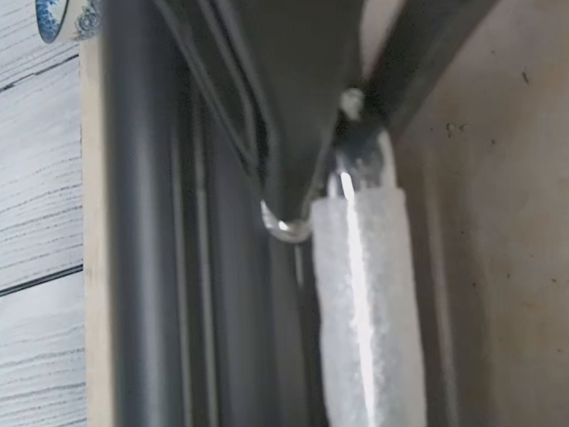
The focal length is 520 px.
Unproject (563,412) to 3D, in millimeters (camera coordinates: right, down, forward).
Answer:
(95, 63, 162)

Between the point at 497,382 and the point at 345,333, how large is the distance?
0.406ft

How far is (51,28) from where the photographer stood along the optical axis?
0.514 meters

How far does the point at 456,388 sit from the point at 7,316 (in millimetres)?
502

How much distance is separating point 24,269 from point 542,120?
544 millimetres

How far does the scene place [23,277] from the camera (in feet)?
1.900

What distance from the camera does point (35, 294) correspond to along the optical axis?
0.580 meters

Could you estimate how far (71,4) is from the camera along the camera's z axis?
1.549ft

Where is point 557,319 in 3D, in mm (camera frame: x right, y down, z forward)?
(94, 34, 164)

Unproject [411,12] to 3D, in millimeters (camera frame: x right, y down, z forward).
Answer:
(20, -28, 76)

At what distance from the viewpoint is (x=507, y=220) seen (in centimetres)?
18.1

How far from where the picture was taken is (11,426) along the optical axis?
557 mm

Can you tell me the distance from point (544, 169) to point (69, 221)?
1.722 ft

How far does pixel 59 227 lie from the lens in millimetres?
596

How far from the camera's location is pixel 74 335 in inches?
22.90

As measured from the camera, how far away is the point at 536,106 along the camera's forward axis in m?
0.173
